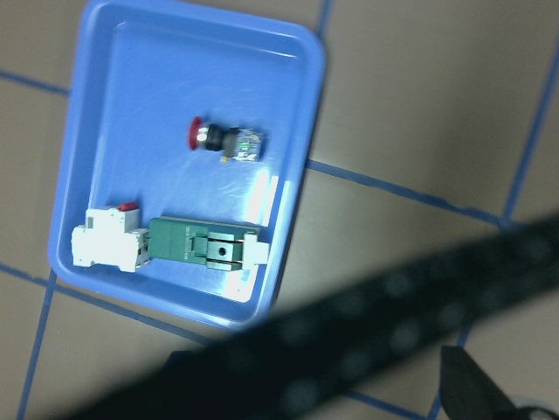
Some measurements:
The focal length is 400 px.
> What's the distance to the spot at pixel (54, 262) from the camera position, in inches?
Around 18.5 inches.
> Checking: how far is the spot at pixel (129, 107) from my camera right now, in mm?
Around 468 millimetres.
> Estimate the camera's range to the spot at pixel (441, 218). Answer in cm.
About 44.0 centimetres from the camera.
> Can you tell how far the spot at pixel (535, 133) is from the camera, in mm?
Roughly 420 millimetres.
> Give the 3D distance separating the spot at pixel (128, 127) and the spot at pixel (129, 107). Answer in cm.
2.3 centimetres or so.
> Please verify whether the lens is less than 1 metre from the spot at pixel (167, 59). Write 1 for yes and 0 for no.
1
